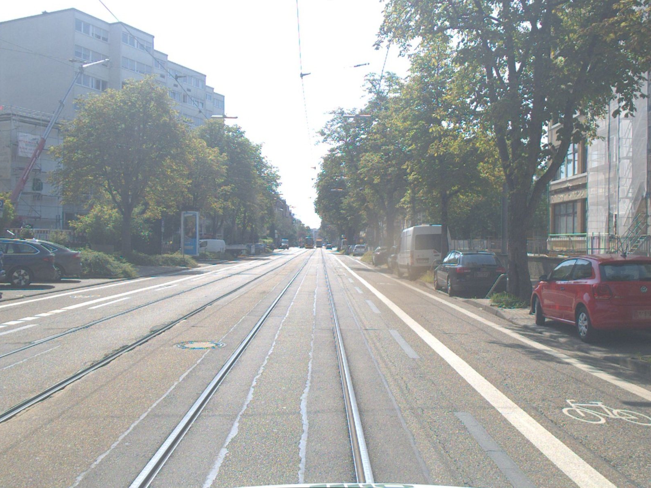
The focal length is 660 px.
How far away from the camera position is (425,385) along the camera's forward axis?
7037 millimetres

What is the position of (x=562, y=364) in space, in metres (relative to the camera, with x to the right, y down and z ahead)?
(3.19, 1.55, 8.85)

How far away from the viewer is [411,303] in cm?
1736

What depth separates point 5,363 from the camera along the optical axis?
8242 millimetres

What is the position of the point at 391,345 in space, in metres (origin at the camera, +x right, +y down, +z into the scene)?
(1.00, 1.47, 9.99)

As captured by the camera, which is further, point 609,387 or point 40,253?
point 40,253

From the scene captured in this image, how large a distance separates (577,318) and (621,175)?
25.8m

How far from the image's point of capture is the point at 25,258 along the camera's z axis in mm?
21004

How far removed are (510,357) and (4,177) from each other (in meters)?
56.3

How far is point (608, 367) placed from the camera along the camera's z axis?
8845mm

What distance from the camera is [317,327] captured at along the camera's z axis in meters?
11.9

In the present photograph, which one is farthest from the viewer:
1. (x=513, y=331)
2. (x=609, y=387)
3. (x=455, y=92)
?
(x=455, y=92)

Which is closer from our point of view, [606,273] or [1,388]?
[1,388]

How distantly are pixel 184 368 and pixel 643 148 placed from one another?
99.6 ft

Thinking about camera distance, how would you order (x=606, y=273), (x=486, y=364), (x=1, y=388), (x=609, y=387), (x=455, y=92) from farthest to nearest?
(x=455, y=92), (x=606, y=273), (x=486, y=364), (x=609, y=387), (x=1, y=388)

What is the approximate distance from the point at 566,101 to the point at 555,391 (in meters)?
12.3

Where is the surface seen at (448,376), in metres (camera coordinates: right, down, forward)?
(1.44, 1.48, 7.69)

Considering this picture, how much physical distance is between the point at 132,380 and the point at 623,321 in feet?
25.8

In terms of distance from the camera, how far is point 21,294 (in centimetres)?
1897

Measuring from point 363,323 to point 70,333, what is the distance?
5221mm

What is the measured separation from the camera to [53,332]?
11.1 m

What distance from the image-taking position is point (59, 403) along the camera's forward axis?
6246mm

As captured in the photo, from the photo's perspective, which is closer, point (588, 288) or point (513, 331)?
point (588, 288)
